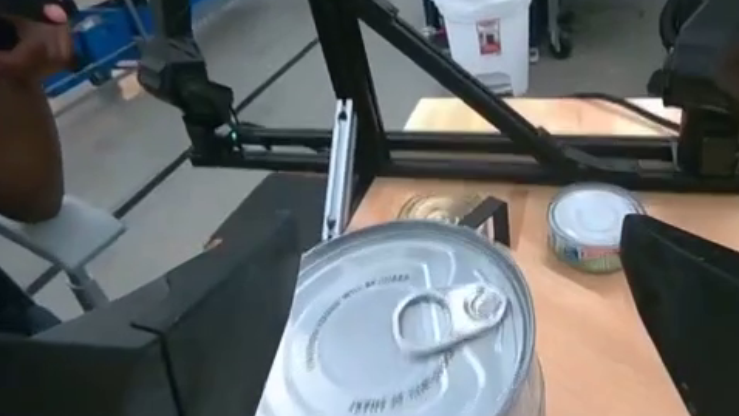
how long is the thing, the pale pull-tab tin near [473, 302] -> 1.2 in
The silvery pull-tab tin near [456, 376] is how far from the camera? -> 4.8 in
